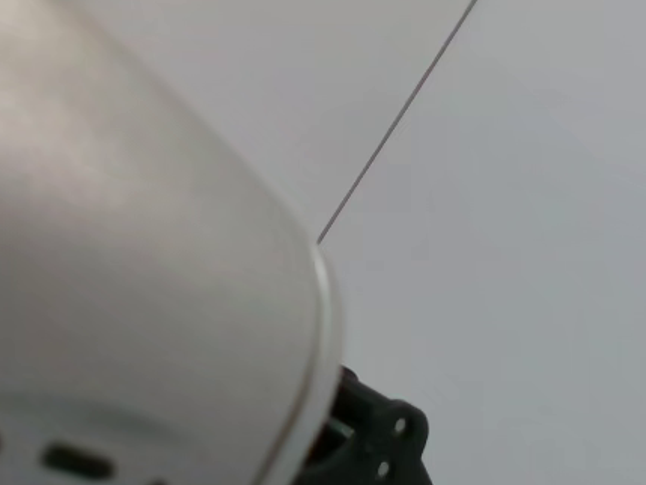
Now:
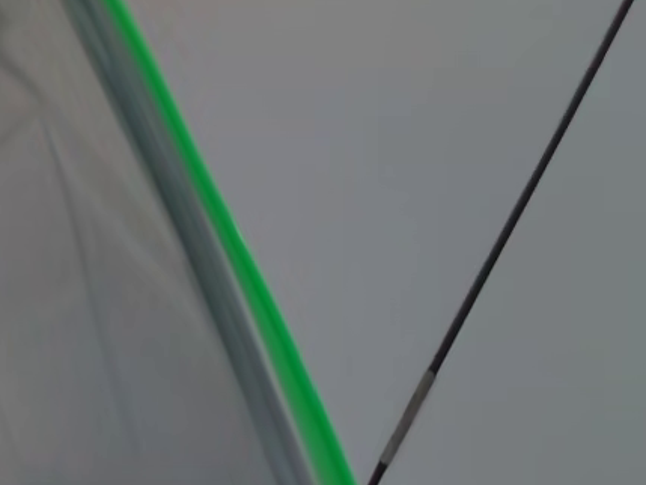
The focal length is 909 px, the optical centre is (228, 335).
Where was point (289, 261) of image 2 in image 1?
out of view
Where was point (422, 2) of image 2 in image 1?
out of view
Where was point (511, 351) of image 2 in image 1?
out of view
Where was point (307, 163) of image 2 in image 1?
out of view
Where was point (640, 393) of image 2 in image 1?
out of view
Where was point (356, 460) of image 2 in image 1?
out of view
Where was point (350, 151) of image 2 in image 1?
out of view
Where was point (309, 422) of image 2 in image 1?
out of view
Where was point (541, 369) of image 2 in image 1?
out of view
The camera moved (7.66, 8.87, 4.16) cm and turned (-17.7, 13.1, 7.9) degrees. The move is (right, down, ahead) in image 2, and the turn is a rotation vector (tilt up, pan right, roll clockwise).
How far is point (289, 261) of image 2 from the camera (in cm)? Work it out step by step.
In image 1: out of view, so can't triangulate
Depth ~ 39.8 cm
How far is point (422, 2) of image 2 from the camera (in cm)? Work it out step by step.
In image 1: out of view, so can't triangulate
Depth ~ 38.2 cm
